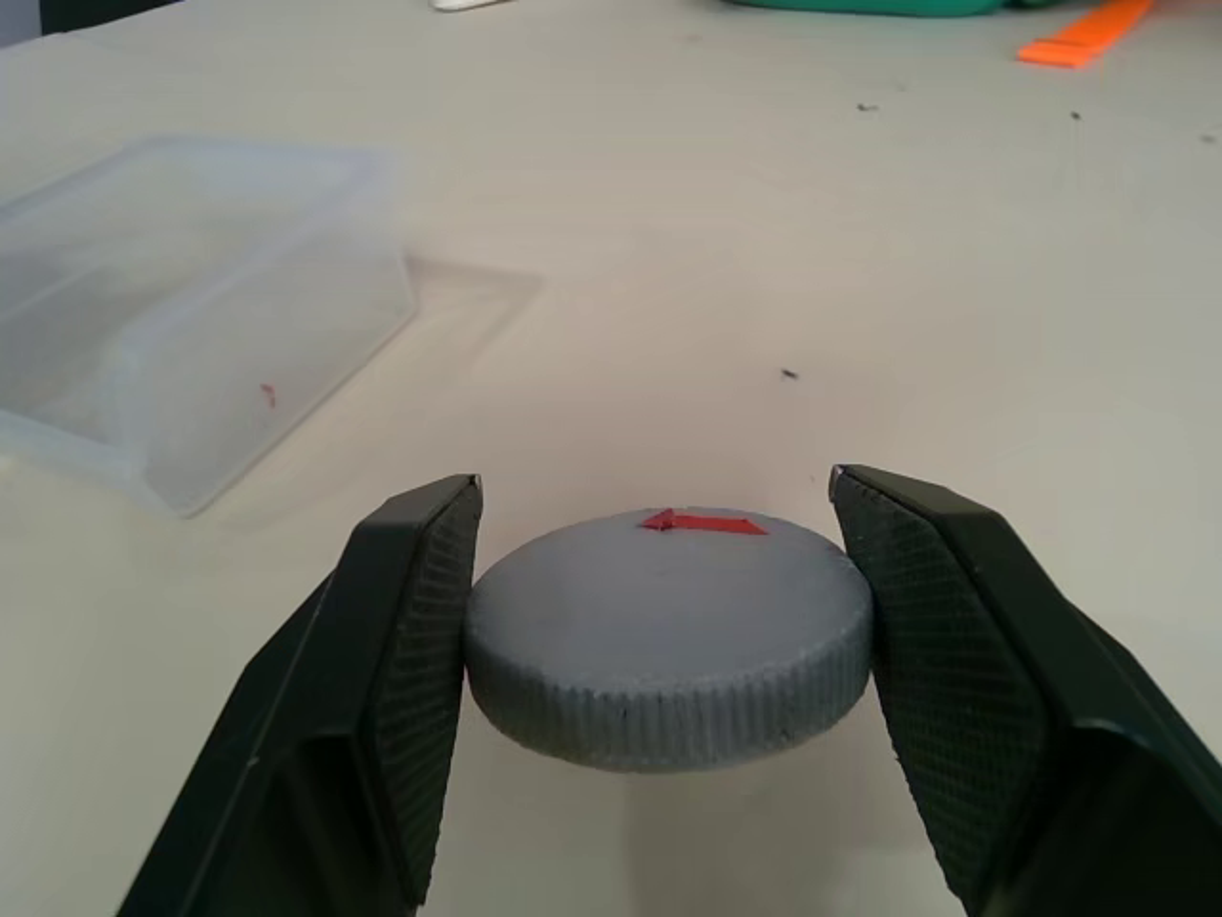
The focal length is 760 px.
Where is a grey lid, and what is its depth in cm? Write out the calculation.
Pixel: (669, 629)
Opposite edges: (466, 640), (871, 640)
Size in pixels = 871 - 466 = 405 px
Actual size ≈ 4.3 cm
Depth = focal length * actual size / size in pixels = 760 * 4.3 / 405 = 8.1 cm
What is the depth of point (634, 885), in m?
0.093
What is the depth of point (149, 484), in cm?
17.4
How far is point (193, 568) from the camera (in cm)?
17.1
